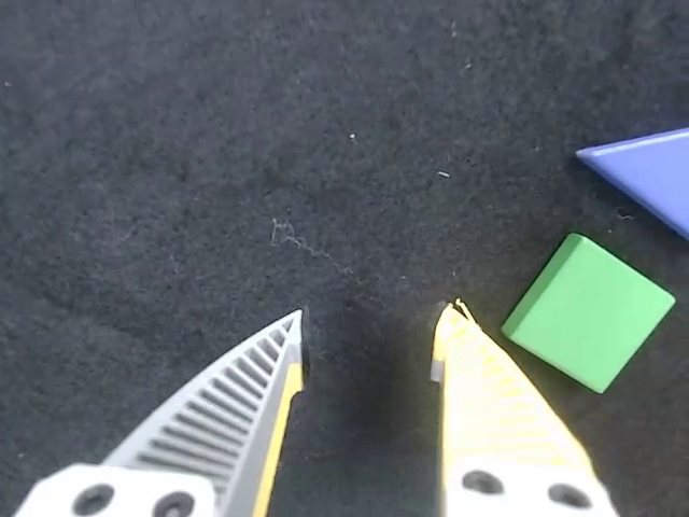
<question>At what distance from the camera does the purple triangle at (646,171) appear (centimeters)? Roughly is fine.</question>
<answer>13</answer>
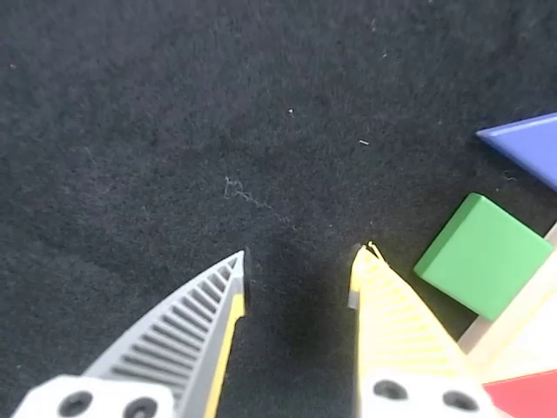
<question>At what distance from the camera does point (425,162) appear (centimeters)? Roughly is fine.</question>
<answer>14</answer>
